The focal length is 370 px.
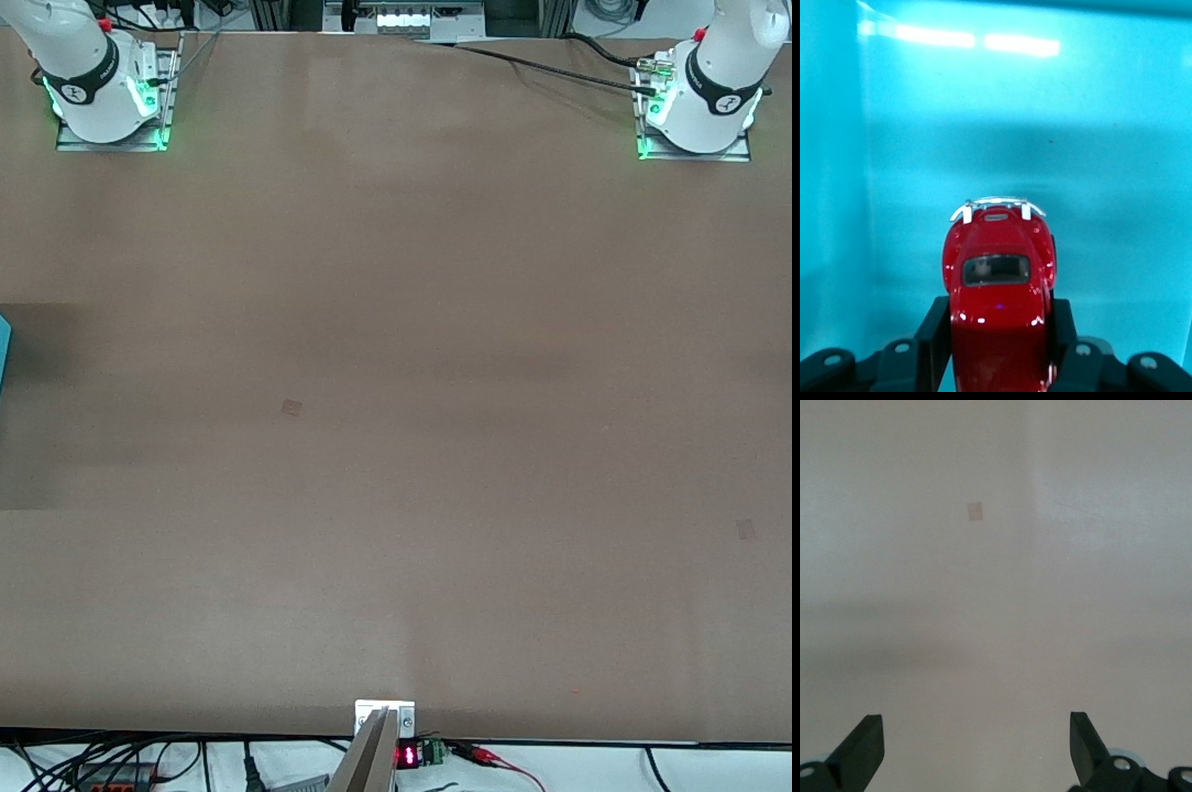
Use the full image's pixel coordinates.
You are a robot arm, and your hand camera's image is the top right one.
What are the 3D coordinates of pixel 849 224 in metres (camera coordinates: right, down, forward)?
(-0.079, 0.015, 0.209)

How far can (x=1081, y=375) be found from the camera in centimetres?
10.3

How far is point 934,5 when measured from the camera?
0.635 feet

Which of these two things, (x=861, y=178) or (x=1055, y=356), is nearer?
(x=1055, y=356)

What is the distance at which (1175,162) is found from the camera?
0.218 metres

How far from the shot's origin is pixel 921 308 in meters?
0.248

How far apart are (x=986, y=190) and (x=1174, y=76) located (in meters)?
0.129

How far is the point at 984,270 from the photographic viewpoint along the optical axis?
0.143 metres

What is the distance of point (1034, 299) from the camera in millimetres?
134

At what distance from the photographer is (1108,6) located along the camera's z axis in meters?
0.181

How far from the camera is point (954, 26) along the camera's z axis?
198mm

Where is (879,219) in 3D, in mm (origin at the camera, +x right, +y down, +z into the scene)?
(-70, 14, 231)

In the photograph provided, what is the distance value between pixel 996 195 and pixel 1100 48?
10.4 cm

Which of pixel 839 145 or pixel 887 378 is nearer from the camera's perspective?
pixel 887 378

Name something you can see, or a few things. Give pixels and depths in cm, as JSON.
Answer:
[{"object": "box floor", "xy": [1103, 175], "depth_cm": 22.2}, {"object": "glossy red beetle toy", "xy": [999, 293], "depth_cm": 13.5}]

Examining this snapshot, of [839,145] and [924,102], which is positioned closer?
[839,145]

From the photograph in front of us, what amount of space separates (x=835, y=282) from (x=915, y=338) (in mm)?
92

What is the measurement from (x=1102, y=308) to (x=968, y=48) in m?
0.187
